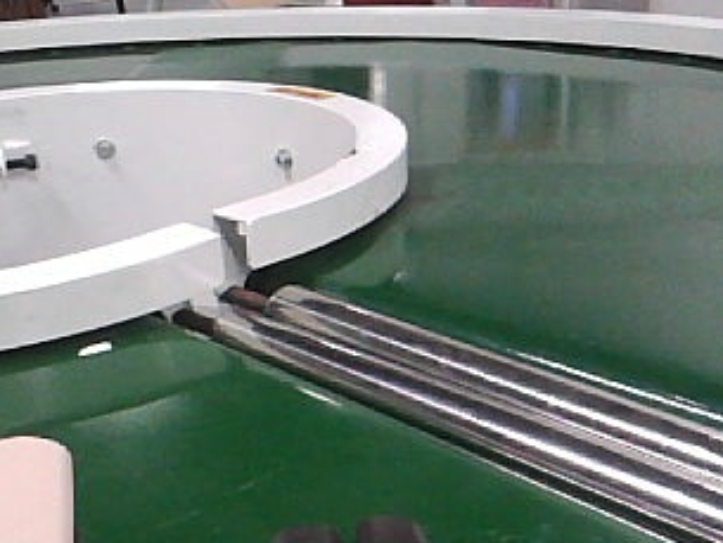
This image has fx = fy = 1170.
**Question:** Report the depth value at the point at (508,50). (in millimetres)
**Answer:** 1460 millimetres

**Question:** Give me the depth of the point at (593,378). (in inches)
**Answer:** 22.7 inches

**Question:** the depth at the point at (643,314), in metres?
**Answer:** 0.647 metres

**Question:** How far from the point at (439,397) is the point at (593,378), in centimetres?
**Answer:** 7.8 centimetres

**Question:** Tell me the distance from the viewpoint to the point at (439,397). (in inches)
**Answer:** 22.1 inches

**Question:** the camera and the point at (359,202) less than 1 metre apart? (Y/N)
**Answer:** Y

